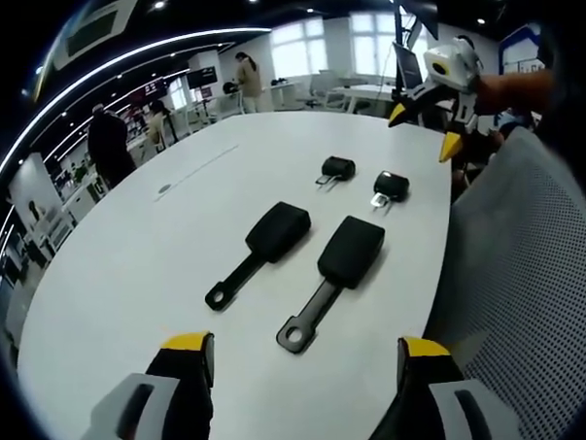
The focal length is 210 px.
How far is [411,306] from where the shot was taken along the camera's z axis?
0.171 metres

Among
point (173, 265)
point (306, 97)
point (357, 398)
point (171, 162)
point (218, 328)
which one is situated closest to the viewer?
point (357, 398)

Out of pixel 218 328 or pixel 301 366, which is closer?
pixel 301 366

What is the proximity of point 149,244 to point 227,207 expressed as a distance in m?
0.166

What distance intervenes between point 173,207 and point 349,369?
0.414 m

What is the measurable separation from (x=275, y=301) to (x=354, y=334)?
0.286 feet

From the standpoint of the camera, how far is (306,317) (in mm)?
181

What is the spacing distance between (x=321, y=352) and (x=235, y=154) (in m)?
0.506

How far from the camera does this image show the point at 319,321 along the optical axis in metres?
0.180

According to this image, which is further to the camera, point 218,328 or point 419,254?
point 419,254

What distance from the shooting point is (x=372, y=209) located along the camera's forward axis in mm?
287

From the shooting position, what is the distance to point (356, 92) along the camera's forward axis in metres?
1.873

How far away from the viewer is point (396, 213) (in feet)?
0.895

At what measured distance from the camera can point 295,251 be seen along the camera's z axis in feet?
0.821

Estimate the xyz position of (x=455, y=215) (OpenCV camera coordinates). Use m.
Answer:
(0.261, -0.014, 0.260)

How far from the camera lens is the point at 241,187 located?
0.382 m

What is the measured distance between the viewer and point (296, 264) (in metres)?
0.235

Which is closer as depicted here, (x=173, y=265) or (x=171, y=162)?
(x=173, y=265)

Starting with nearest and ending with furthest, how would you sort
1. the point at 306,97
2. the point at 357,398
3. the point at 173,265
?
the point at 357,398 → the point at 173,265 → the point at 306,97

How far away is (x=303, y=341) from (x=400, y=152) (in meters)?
0.451

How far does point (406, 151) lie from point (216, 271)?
1.560 feet

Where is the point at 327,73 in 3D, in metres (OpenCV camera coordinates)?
(0.651, -2.966, 3.353)

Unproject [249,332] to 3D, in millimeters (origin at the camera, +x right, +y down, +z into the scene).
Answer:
(-45, 111, 181)
